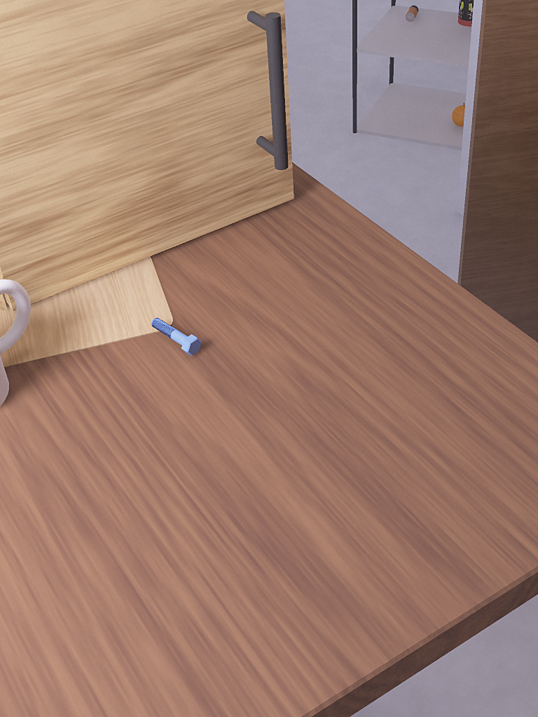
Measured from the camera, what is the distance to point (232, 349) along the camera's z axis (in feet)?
2.270

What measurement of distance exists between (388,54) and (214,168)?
189.9cm

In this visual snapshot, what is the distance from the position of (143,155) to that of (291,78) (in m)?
2.375

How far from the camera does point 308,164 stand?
259.0 centimetres

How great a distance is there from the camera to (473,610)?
0.521 m

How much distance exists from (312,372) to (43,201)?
0.756 ft

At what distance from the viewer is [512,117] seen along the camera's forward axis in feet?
4.711

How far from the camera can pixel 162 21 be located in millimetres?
670

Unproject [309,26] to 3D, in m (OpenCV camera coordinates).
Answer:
(0.136, -1.126, 3.269)

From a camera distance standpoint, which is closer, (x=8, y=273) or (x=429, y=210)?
(x=8, y=273)

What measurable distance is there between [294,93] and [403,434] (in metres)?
2.438

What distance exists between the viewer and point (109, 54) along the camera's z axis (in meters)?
0.662

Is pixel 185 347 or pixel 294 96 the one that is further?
pixel 294 96

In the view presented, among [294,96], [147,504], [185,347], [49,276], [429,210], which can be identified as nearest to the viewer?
[147,504]

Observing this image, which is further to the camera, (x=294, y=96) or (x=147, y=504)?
(x=294, y=96)

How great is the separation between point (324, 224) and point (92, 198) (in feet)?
0.649

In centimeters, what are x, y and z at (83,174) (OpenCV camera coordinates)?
(-13.5, -13.4, 70.2)

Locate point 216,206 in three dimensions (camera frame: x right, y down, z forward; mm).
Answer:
(-43, -124, 787)

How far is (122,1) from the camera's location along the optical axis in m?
0.646

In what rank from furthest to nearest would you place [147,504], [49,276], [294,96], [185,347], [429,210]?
1. [294,96]
2. [429,210]
3. [49,276]
4. [185,347]
5. [147,504]

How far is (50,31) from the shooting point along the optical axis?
0.630 m

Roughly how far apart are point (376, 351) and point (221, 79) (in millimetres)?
236

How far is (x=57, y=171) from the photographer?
2.262 ft
